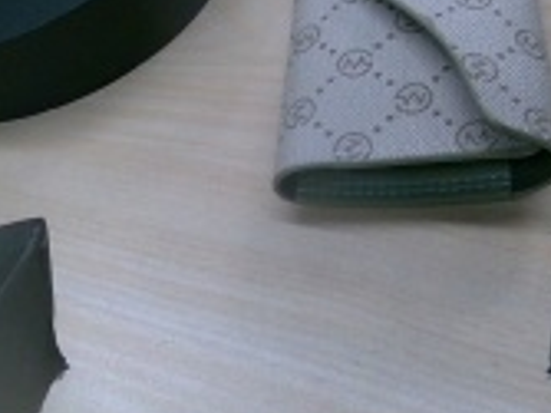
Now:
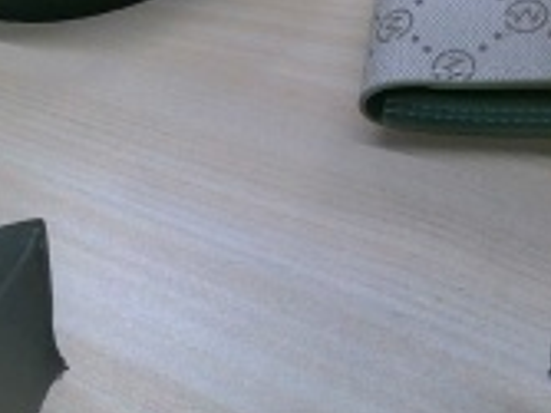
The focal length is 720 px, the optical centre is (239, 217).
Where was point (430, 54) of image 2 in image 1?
[331, 138]
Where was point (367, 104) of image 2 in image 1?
[281, 185]
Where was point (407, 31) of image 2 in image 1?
[310, 117]
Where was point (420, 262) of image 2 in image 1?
[337, 329]
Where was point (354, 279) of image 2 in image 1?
[278, 349]
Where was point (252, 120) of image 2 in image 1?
[179, 206]
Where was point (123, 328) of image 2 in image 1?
[65, 412]
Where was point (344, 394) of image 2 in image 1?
out of view
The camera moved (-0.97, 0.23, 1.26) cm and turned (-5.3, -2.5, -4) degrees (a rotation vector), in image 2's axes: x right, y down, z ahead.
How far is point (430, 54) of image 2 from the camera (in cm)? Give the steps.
Same point in image 1: (331, 138)
Lens distortion: small
Corrected for the turn = (331, 138) rotated by (5.3, 2.5, 4) degrees = (372, 77)
Disparity in x = 372 - 430 = -58 px
Pixels from centre = 372 - 239 = 133 px
Depth = (focal length × move right - pixels from centre × move ahead) / disparity = (720 × (-0.97) - 133 × 1.26) / (-58) = (-698.4 - 167.58) / (-58) = -865.98 / (-58) = 14.9 cm
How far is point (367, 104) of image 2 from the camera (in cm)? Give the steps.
Same point in image 1: (281, 185)
Lens distortion: small
Corrected for the turn = (281, 185) rotated by (5.3, 2.5, 4) degrees = (318, 122)
Disparity in x = 318 - 367 = -49 px
Pixels from centre = 318 - 239 = 79 px
Depth = (focal length × move right - pixels from centre × move ahead) / disparity = (720 × (-0.97) - 79 × 1.26) / (-49) = (-698.4 - 99.54) / (-49) = -797.94 / (-49) = 16.3 cm
